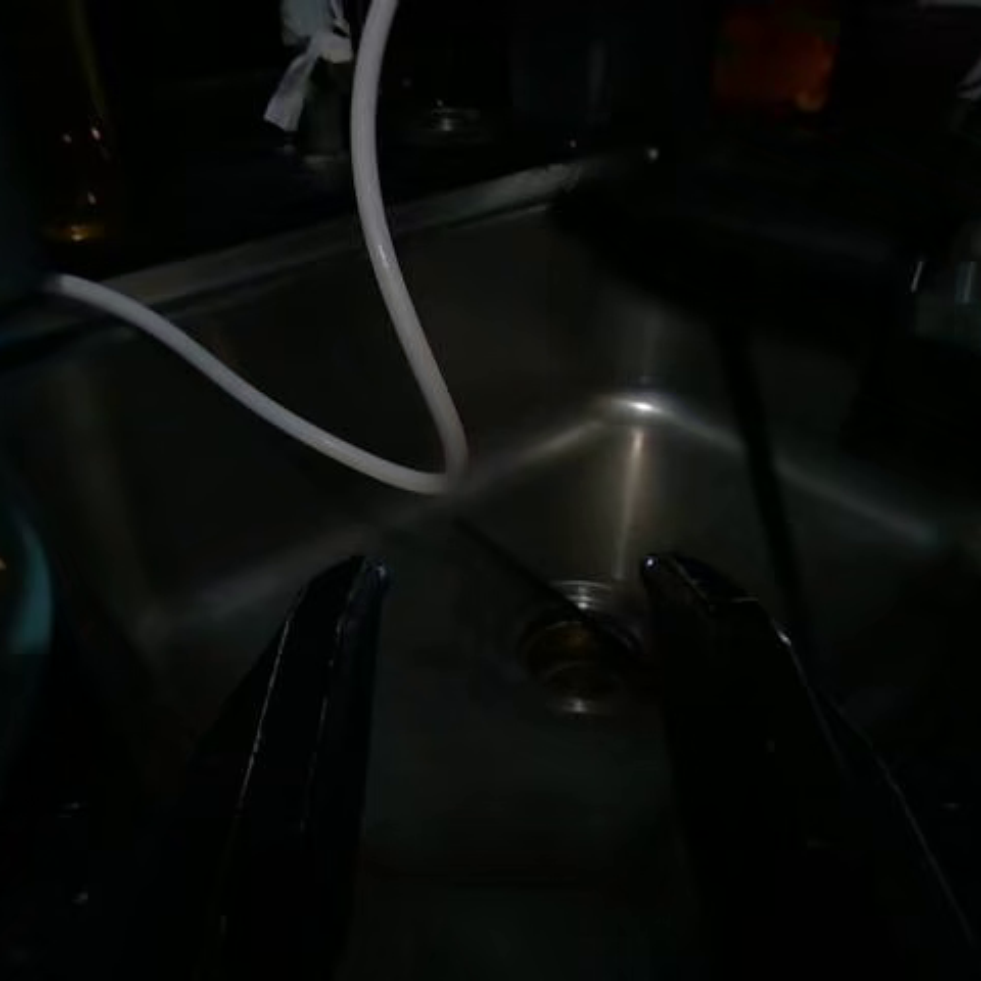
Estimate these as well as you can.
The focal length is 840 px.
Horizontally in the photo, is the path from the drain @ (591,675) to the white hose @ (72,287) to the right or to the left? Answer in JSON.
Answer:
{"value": "left"}
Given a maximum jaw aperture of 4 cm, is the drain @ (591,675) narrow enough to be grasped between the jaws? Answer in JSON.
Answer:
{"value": false}
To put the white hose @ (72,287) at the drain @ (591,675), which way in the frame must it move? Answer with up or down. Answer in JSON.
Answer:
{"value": "down"}
